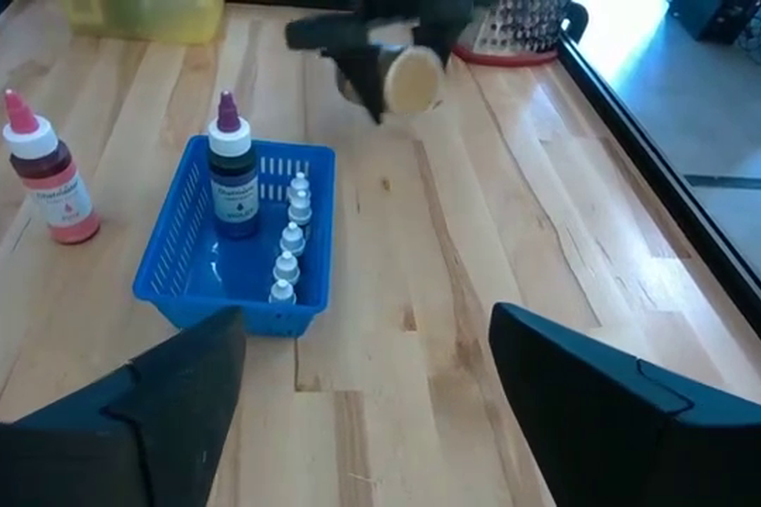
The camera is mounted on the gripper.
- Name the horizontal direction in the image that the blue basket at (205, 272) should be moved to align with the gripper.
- Right.
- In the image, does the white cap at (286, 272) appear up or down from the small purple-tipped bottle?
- Down.
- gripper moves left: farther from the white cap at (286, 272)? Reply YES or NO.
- NO.
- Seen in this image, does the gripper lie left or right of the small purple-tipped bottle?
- Right.
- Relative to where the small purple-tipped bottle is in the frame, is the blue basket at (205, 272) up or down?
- Down.
